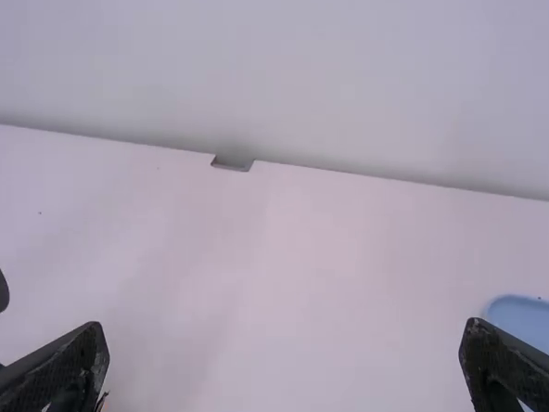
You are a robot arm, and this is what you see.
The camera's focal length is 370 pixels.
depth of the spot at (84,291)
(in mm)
421 mm
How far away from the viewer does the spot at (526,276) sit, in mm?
403 mm
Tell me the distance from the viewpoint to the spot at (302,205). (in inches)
19.8 in
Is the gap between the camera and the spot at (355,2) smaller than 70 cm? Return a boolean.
True
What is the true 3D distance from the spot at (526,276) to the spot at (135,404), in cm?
43.1 cm
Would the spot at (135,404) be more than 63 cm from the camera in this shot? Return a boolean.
False
